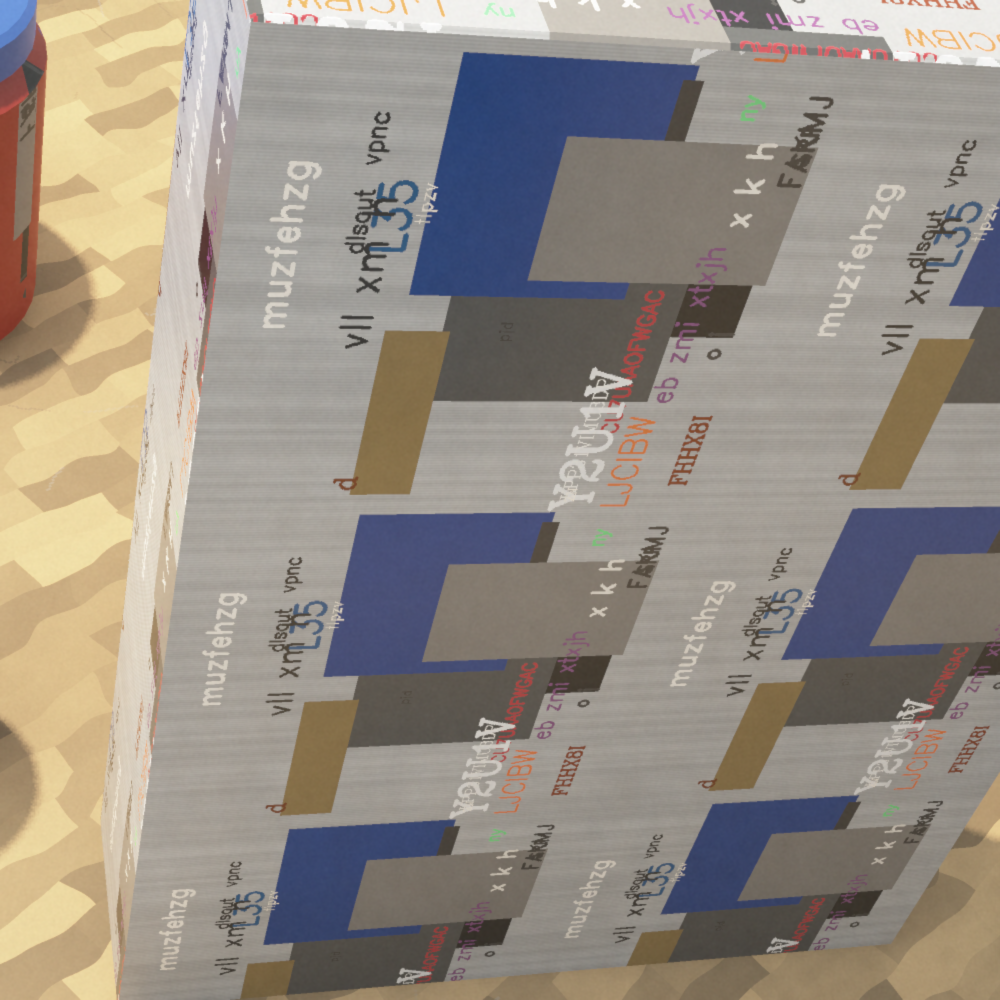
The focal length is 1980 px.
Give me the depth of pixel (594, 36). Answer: Pixel (594, 36) sits about 28.7 cm away.
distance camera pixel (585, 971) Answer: Roughly 49.0 cm from the viewpoint.
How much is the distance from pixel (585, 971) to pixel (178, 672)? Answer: approx 16.6 cm
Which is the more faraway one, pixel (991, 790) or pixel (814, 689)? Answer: Pixel (991, 790) is further.
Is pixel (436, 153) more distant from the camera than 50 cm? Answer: No
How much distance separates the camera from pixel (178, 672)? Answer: Approximately 37.2 cm.
